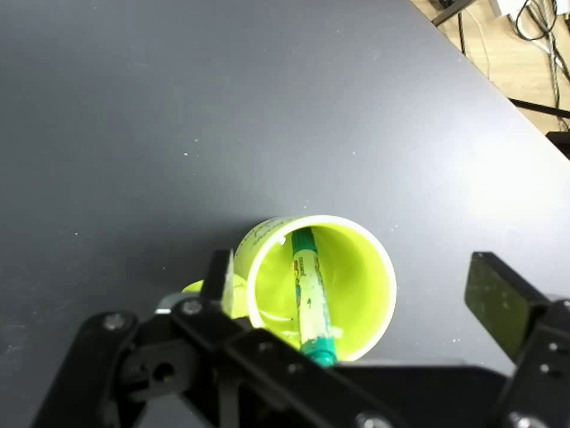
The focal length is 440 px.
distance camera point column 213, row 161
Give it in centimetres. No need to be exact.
33 cm
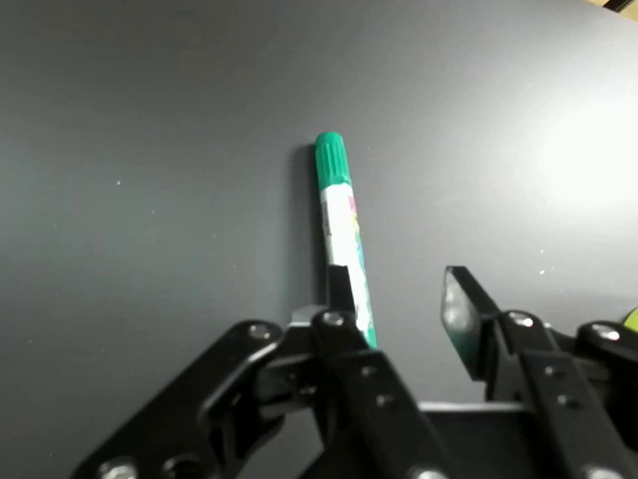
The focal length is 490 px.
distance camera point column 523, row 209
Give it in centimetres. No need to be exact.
30 cm
